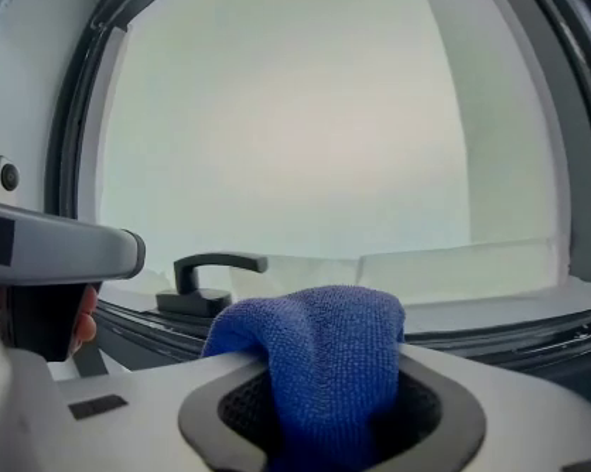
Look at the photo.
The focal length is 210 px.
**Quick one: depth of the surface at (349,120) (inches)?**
7.0 inches

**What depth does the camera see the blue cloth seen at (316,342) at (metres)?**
0.073 metres

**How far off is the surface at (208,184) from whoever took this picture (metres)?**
0.252 metres

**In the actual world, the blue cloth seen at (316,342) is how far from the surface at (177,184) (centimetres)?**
28.6 centimetres

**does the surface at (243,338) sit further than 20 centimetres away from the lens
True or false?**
False

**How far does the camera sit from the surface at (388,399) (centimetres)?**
6.0 centimetres

